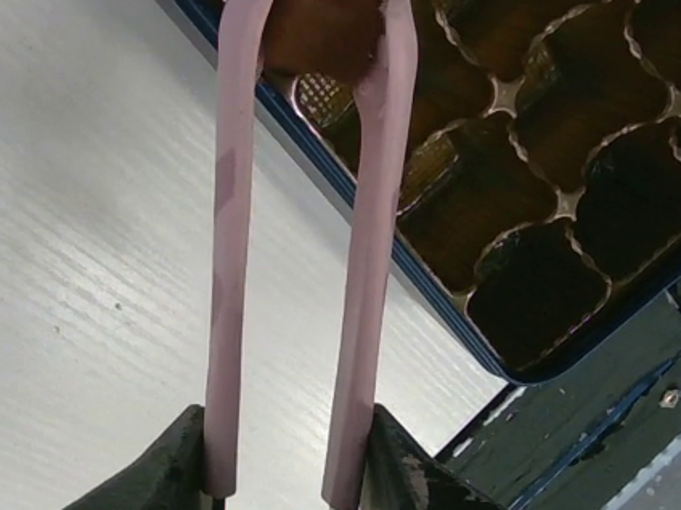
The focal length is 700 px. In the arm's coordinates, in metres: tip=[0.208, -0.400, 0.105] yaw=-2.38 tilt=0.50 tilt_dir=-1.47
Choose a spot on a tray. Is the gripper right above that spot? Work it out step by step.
Tray: at (651, 74)
Spot straight below the gripper: (198, 255)
Offset right in the image: about 0.127 m
Offset up in the image: about 0.056 m
Image right, in the arm's axes = (cos(yaw), sin(yaw)) = (cos(-2.38), sin(-2.38)) = (-0.724, -0.690)
Image up, in the arm's axes = (-sin(yaw), cos(yaw)) = (0.690, -0.724)
Move = offset right * image right + offset up * image up = 0.127 * (-0.724, -0.690) + 0.056 * (0.690, -0.724) = (-0.053, -0.128) m
Goal = tip + move = (0.208, -0.400) + (-0.053, -0.128) = (0.155, -0.528) m
Length of the move = sqrt((-0.053)^2 + (-0.128)^2) = 0.139 m
Lined up (within 0.02 m)? 0.139 >= 0.02, so no
